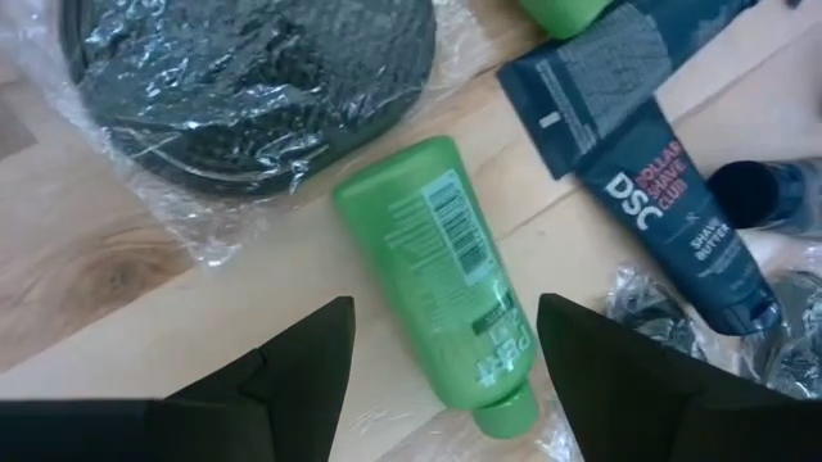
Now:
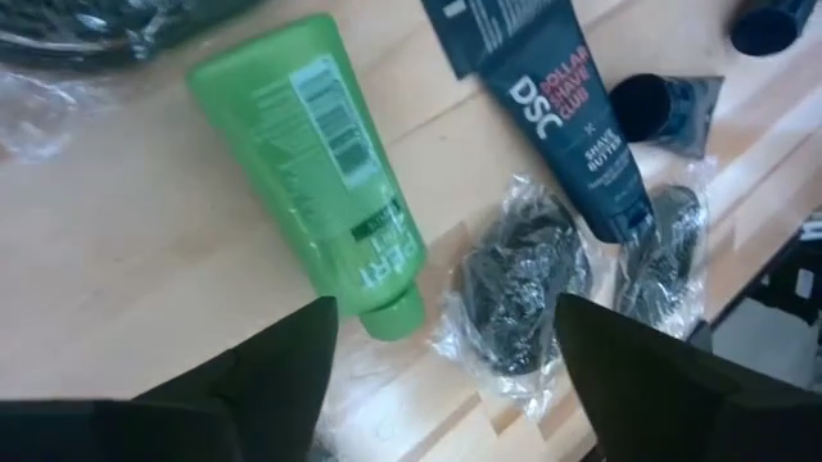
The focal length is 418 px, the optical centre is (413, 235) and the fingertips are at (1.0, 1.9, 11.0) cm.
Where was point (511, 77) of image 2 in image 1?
[606, 174]
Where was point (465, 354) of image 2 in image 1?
[577, 457]
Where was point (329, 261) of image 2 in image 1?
[447, 353]
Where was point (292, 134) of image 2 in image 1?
[421, 238]
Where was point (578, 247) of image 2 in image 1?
[693, 339]
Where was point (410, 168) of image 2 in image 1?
[517, 263]
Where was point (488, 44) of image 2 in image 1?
[582, 146]
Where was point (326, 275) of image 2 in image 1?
[443, 368]
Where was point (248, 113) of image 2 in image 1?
[384, 223]
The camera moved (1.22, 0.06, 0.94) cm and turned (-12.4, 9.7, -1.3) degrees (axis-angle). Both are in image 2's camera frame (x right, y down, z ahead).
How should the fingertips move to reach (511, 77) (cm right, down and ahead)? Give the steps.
Same point in image 1: (606, 174)
Lens distortion: small
Corrected for the turn = (606, 174) rotated by (12.4, -9.7, 1.3) degrees = (536, 88)
Parallax in x = 536 - 511 = 25 px
Pixels from centre = 536 - 413 = 123 px
Depth = (focal length * move right - pixels from centre * move ahead) / parallax = (418 * 1.22 - 123 * 0.94) / 25 = (509.96 - 115.62) / 25 = 394.34 / 25 = 15.8 cm
Right of the camera = (x - centre x) * depth / focal length = (511 - 413) * 15.8 / 418 = 3.7 cm
Down from the camera = (y - centre y) * depth / focal length = (77 - 235) * 15.8 / 418 = -6.0 cm
From the fingertips = (right, down, depth) - fingertips = (3.7, -6.0, 15.8) - (1.0, 1.9, 11.0) = (2.7, -7.9, 4.8) cm
Between the fingers? no
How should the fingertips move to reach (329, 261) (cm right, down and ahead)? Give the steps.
Same point in image 1: (447, 353)
Lens distortion: small
Corrected for the turn = (447, 353) rotated by (12.4, -9.7, 1.3) degrees = (374, 259)
Parallax in x = 374 - 329 = 45 px
Pixels from centre = 374 - 413 = -39 px
Depth = (focal length * move right - pixels from centre * move ahead) / parallax = (418 * 1.22 - (-39) * 0.94) / 45 = (509.96 - (-36.66)) / 45 = 546.62 / 45 = 12.1 cm
Right of the camera = (x - centre x) * depth / focal length = (329 - 413) * 12.1 / 418 = -2.4 cm
Down from the camera = (y - centre y) * depth / focal length = (261 - 235) * 12.1 / 418 = 0.8 cm
From the fingertips = (right, down, depth) - fingertips = (-2.4, 0.8, 12.1) - (1.0, 1.9, 11.0) = (-3.4, -1.1, 1.1) cm
Between the fingers? no
